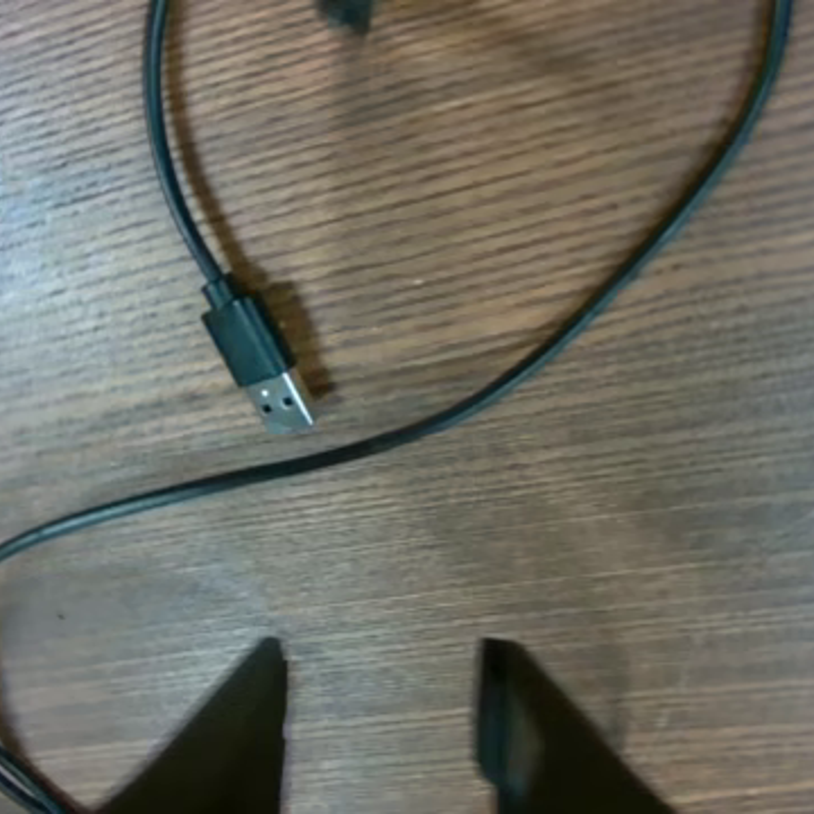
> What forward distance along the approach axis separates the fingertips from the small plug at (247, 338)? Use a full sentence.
The gripper's remaining advance to be level with the small plug at (247, 338) is 6.6 cm.
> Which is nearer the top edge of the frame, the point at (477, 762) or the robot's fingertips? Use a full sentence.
The robot's fingertips are nearer the top of the frame than the point at (477, 762).
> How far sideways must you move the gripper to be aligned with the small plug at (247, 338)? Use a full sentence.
The lateral offset of the small plug at (247, 338) from the gripper fingertips is 2.9 cm left.
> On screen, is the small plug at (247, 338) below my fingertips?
No.
